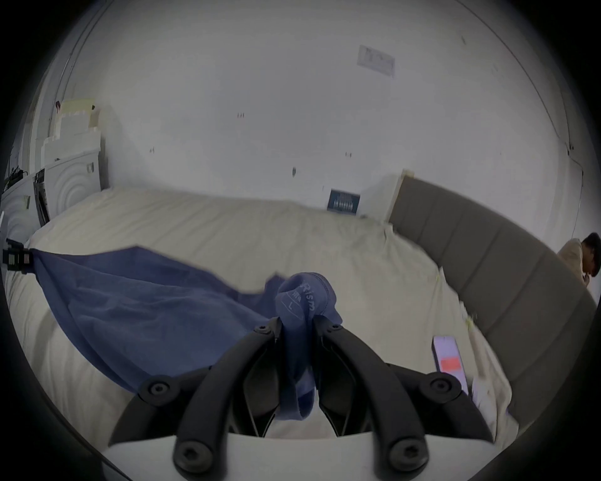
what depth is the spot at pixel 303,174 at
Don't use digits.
ninety-two centimetres
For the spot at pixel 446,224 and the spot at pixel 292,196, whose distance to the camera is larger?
the spot at pixel 292,196
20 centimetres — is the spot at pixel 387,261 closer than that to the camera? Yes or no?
no
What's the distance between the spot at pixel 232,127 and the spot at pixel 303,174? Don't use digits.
forty-seven centimetres
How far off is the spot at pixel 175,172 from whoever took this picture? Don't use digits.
eighty-eight centimetres
